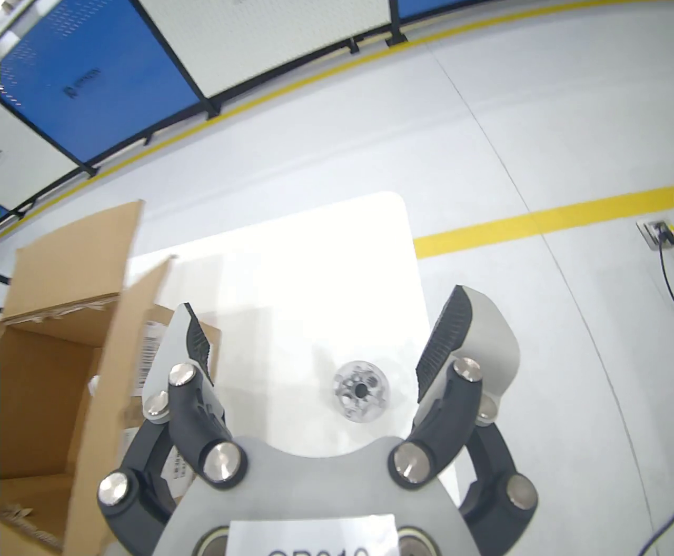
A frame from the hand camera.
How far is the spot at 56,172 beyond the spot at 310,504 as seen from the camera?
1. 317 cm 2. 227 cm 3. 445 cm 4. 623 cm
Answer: 2
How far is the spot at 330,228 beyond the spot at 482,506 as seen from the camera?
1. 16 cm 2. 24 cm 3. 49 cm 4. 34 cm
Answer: 4
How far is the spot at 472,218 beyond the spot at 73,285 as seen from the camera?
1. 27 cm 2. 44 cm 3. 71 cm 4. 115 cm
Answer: 3
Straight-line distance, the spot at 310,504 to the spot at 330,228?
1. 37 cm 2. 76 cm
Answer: 1
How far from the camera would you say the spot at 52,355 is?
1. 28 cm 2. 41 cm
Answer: 2
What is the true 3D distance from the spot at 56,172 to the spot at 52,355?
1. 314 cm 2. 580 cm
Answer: 1
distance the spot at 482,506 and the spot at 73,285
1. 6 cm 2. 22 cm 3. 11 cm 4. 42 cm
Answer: 4
